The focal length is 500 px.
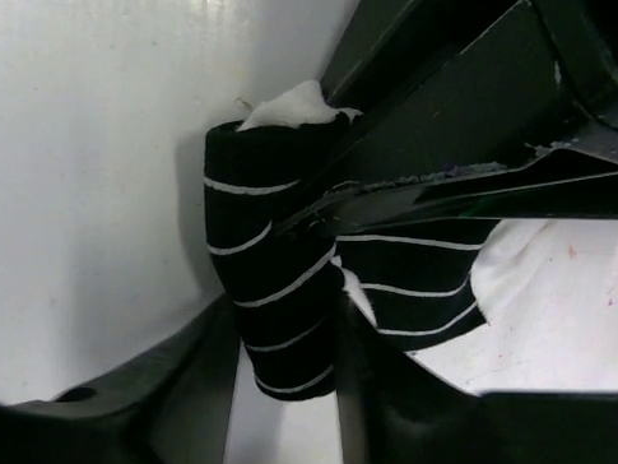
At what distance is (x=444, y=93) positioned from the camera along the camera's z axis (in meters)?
0.081

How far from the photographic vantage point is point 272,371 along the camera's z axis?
140 millimetres

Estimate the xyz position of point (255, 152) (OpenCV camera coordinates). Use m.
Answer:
(-0.012, -0.018, 0.111)

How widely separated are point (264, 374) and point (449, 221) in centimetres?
6.9

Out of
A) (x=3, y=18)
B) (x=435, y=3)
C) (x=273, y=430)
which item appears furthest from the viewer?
(x=273, y=430)

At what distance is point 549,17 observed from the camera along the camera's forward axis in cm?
6.6

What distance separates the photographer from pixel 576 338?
22.1cm

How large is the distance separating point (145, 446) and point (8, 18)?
0.101 metres

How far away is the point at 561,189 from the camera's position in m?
0.114

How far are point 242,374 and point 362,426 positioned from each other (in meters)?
0.102

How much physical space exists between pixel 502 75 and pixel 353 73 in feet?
0.129

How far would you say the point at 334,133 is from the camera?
0.113m

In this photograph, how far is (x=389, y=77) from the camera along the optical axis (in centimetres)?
10.5

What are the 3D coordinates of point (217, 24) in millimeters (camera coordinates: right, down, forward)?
(-23, -52, 127)

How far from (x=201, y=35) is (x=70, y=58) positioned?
3.2cm

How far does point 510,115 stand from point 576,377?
205mm

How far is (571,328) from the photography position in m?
0.217

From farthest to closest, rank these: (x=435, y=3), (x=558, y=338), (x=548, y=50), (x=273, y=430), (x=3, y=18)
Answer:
1. (x=558, y=338)
2. (x=273, y=430)
3. (x=3, y=18)
4. (x=435, y=3)
5. (x=548, y=50)

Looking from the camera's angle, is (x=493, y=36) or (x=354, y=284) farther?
(x=354, y=284)

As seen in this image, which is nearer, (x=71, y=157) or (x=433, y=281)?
(x=71, y=157)

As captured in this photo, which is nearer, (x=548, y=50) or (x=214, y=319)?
(x=548, y=50)

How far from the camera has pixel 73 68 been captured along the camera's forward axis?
118 mm

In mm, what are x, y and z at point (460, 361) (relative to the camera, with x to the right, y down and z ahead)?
(60, 51, 198)
